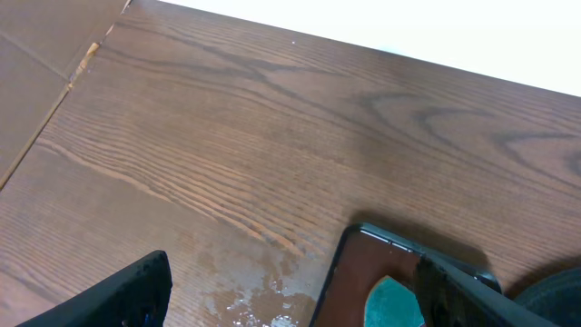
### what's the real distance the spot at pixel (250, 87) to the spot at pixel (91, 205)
approximately 12.6 inches

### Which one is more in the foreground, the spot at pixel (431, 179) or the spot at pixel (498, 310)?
the spot at pixel (498, 310)

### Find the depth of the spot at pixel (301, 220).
approximately 16.5 inches

